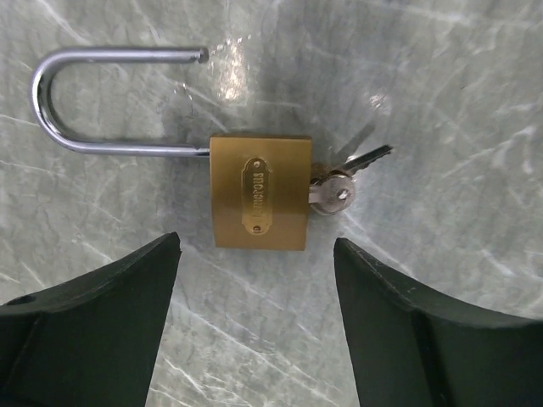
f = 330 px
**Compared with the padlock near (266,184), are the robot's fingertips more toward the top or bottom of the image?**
bottom

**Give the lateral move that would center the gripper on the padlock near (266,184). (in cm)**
0.4 centimeters to the right

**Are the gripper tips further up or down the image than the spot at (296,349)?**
up

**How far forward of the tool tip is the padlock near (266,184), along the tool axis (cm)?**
2.0 centimeters

